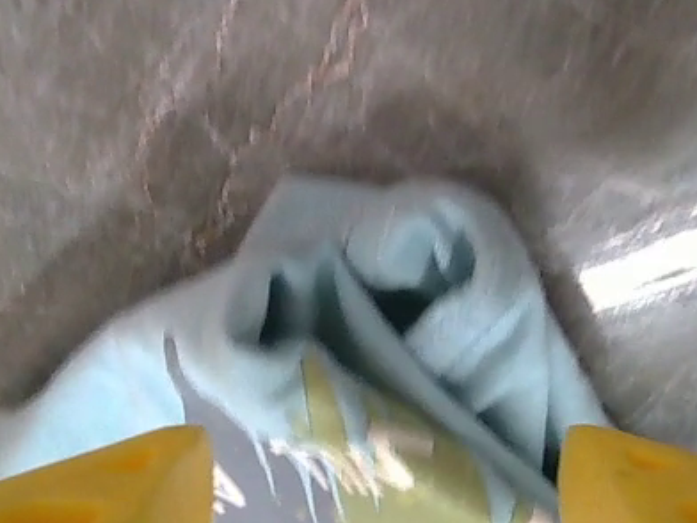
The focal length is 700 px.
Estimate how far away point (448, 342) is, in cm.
11.5
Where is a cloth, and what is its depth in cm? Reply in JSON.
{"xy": [383, 379], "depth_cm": 11.5}
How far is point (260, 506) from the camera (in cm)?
14.8
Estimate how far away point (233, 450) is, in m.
0.14
